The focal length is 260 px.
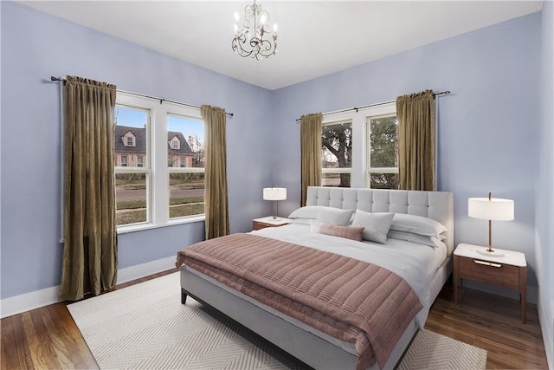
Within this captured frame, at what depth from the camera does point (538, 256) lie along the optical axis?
8.00 ft

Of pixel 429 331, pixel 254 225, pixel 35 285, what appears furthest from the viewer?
pixel 254 225

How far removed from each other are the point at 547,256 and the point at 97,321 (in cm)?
377

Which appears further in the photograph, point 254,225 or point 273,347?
point 254,225

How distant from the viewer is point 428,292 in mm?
2143

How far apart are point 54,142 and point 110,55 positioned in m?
1.22

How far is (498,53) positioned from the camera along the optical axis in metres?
2.87

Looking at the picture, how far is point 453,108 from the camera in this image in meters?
3.14

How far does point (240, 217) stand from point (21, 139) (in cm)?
300

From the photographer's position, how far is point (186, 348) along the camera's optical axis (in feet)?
6.72

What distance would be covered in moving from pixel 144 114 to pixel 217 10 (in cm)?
173

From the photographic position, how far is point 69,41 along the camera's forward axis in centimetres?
286

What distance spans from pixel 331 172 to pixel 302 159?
0.54m

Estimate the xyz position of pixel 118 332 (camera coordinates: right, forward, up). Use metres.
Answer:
(-1.37, 2.26, -1.27)

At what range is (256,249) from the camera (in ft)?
7.97

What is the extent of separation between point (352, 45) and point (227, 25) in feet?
5.18

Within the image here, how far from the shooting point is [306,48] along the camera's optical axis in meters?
3.45

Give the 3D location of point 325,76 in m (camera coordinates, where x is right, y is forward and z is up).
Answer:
(0.80, 4.36, 1.80)

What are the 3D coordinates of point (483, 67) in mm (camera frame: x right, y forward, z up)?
(2320, 2949, 1323)

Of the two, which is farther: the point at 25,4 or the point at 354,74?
the point at 354,74

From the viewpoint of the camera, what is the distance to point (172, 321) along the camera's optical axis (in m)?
2.42

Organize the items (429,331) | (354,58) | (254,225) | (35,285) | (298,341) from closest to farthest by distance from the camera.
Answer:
(298,341) → (429,331) → (35,285) → (354,58) → (254,225)
